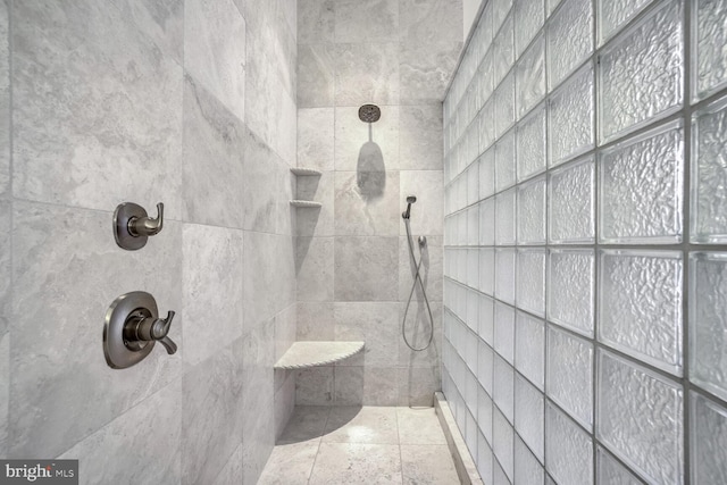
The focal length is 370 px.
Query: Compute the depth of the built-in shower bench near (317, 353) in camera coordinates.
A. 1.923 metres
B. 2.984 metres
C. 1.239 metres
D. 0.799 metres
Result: A. 1.923 metres
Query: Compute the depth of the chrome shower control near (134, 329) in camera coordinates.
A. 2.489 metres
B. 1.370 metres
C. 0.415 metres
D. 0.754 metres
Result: D. 0.754 metres
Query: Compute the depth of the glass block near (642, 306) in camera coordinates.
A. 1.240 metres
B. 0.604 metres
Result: B. 0.604 metres
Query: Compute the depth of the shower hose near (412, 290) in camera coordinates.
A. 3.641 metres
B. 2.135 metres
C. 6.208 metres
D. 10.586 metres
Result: B. 2.135 metres
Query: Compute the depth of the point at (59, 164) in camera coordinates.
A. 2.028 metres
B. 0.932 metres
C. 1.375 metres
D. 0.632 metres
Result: D. 0.632 metres
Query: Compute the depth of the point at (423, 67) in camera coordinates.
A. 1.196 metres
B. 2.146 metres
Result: B. 2.146 metres
